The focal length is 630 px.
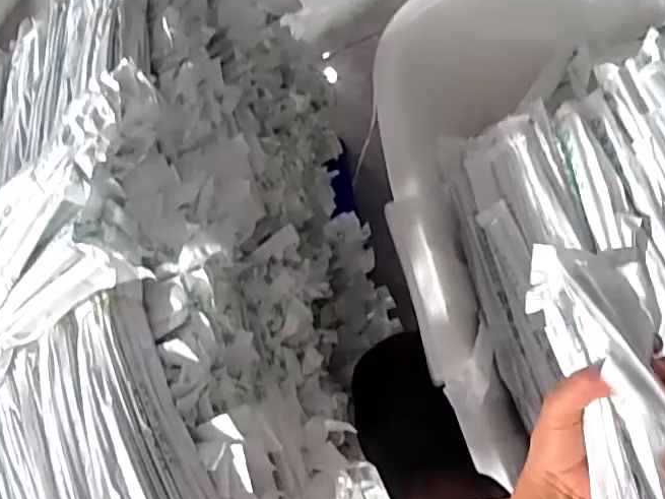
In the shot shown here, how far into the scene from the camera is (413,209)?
0.50 m

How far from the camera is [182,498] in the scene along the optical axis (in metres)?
0.38

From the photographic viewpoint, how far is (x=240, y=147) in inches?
20.27

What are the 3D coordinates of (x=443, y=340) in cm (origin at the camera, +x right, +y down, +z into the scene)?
(8.3, 6.8, 46.0)

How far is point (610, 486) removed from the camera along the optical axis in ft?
0.98

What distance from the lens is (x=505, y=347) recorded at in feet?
1.66

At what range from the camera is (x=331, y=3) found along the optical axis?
114.9cm

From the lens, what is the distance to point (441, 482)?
0.44 meters

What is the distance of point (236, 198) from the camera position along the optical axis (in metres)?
0.49

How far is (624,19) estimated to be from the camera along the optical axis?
1.932ft
